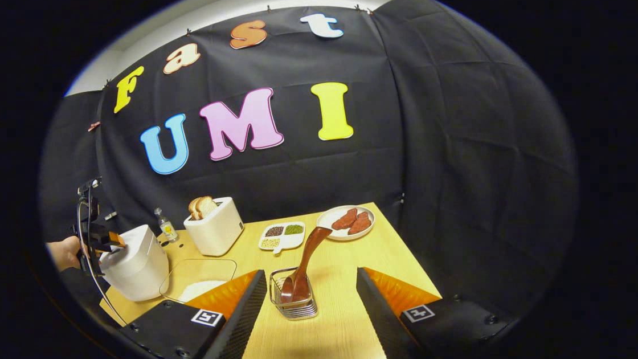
1. Which is nearest the camera out of the brown wooden spoon at <308, 252> and the small bottle at <166, 224>?
brown wooden spoon
2. How far from the camera would you say the white toaster at <216, 227> is? [centimetres] Digits only.
52.7
3. How far from the small bottle at <166, 224> is the wooden table at <342, 256>? [centimetres] Digits only.
78.3
4. Now determine: the spot at pixel <287, 171> or the wooden table at <342, 256>, which is farther from the camera?
spot at pixel <287, 171>
5. What is the true 3D distance from the spot at pixel <332, 103> to the white toaster at <216, 227>? [centimetres] Digits only.
75.8
